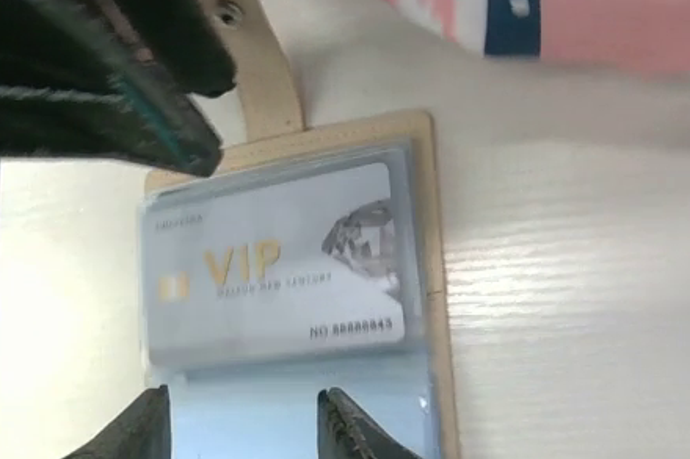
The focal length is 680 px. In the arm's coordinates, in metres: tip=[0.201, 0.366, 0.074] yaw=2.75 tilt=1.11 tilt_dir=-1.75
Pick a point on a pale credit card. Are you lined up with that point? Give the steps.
Pale credit card: pixel (273, 257)
Spot straight below the gripper: (326, 411)
Gap right in the image ~ -0.012 m
Gap up in the image ~ 0.048 m
Image right, in the arm's axes = (cos(yaw), sin(yaw)) = (cos(2.75), sin(2.75)) = (-0.924, 0.382)
Image up, in the arm's axes = (-sin(yaw), cos(yaw)) = (-0.382, -0.924)
Move = gap right * image right + gap up * image up = -0.012 * (-0.924, 0.382) + 0.048 * (-0.382, -0.924) = (-0.007, -0.049) m
New position = tip + move = (0.201, 0.366) + (-0.007, -0.049) = (0.194, 0.317) m
Distance to move = sqrt((-0.007)**2 + (-0.049)**2) = 0.049 m
Lined up (within 0.02 m)? 0.049 >= 0.02, so no
